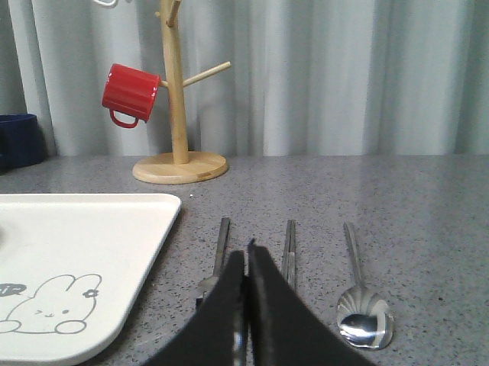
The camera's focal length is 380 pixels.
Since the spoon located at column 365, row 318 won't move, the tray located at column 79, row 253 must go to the right in the image to meet it.
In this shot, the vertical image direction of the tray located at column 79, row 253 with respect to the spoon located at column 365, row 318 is up.
